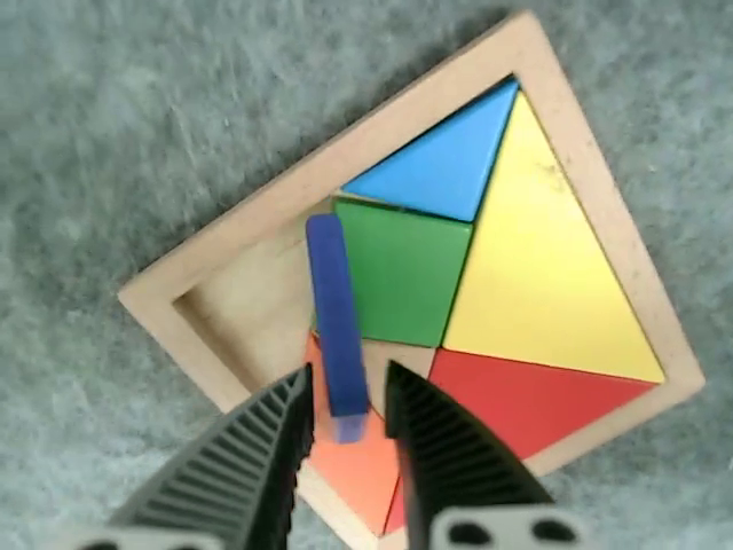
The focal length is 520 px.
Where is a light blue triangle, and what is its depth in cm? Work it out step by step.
Location: (441, 166)
Edges: (427, 132), (477, 209)
Size in pixels = √((477 - 427)² + (209 - 132)²) = 92 px
Actual size ≈ 2.5 cm
Distance from the camera = focal length · actual size / size in pixels = 520 · 2.5 / 92 = 14.1 cm
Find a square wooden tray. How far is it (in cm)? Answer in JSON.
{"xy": [173, 303], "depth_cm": 14.5}
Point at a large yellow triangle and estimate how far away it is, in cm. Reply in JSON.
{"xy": [538, 264], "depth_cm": 14.8}
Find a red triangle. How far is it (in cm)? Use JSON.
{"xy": [515, 401], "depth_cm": 16.9}
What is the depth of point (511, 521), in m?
0.071
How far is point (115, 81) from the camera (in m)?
0.126
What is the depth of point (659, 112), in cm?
13.5
